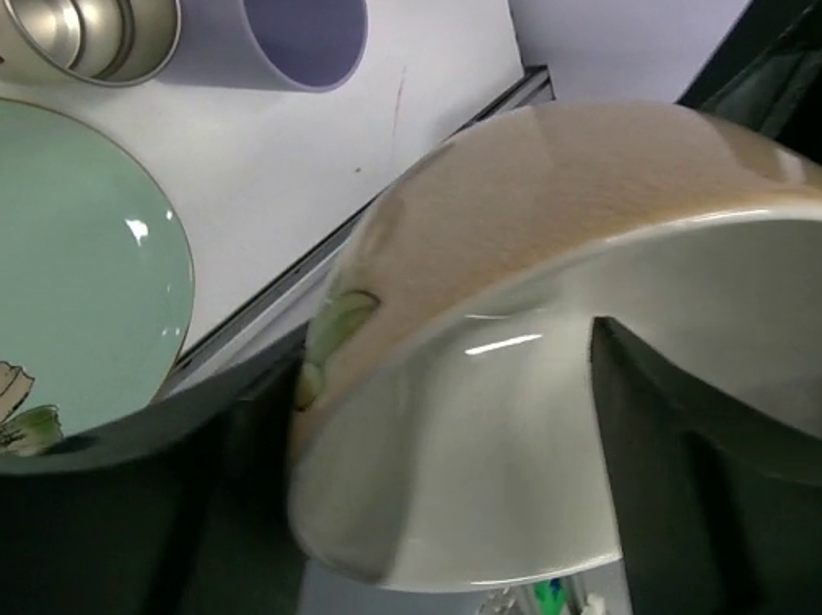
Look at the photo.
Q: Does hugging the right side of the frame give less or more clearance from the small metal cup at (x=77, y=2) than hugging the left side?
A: more
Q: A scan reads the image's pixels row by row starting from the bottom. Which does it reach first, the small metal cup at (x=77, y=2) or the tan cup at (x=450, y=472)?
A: the tan cup
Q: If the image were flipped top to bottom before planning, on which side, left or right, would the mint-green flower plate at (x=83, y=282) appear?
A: left
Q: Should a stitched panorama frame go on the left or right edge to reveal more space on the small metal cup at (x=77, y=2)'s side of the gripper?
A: left
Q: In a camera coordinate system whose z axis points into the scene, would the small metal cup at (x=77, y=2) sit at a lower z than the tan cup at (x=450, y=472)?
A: no
